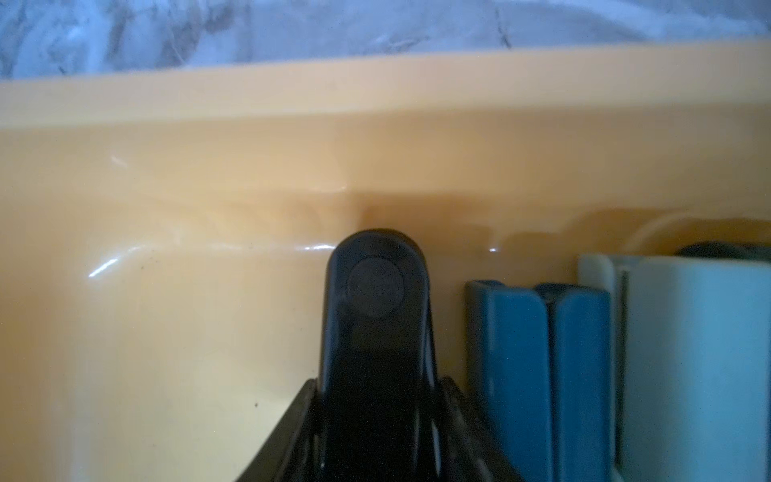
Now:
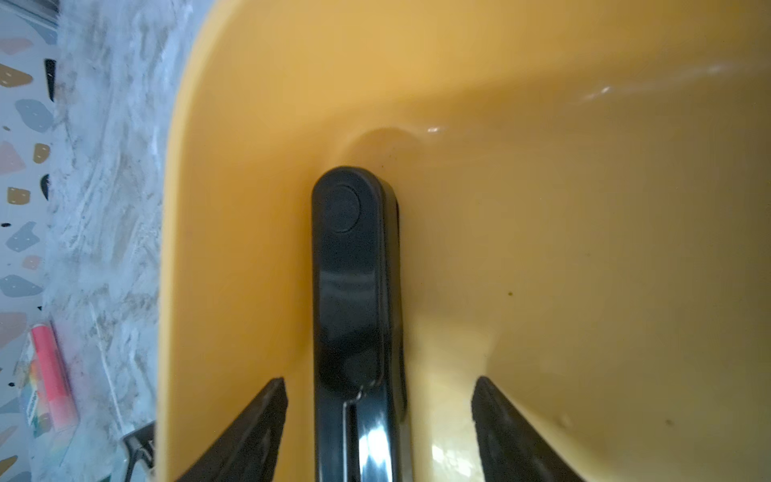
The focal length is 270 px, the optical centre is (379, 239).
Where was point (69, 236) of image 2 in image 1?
out of view
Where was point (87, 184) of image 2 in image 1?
out of view
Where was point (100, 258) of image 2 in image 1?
out of view
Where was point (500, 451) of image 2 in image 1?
on the gripper
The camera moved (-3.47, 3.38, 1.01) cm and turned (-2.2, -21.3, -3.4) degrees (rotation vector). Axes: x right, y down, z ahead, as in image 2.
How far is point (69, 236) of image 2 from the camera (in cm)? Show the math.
Match in image 1: out of view, so can't triangulate
Depth ≈ 33.0 cm
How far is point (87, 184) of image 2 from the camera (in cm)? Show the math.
Match in image 1: out of view, so can't triangulate
Depth ≈ 30.5 cm
